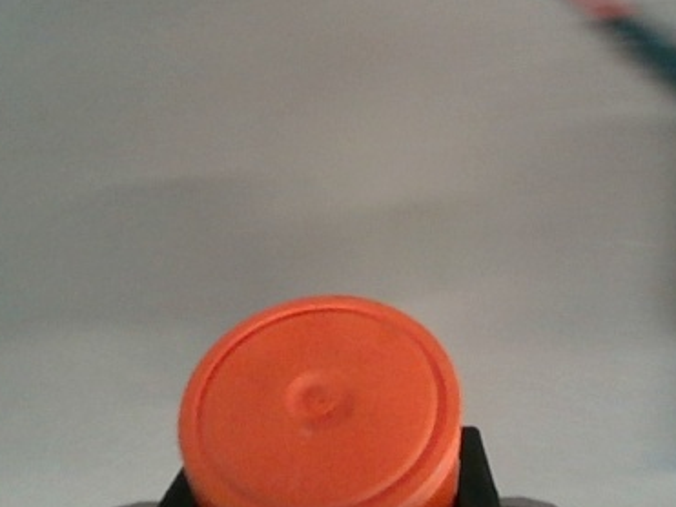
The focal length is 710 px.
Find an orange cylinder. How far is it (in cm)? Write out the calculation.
Location: (321, 413)
Opposite edges: (184, 462), (458, 462)
Apparent size = 458 - 184 = 274 px
Actual size ≈ 4.2 cm
Depth = focal length × actual size / apparent size = 710 × 4.2 / 274 = 10.9 cm
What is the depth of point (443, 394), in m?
0.115
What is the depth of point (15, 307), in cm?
24.4
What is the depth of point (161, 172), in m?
0.218
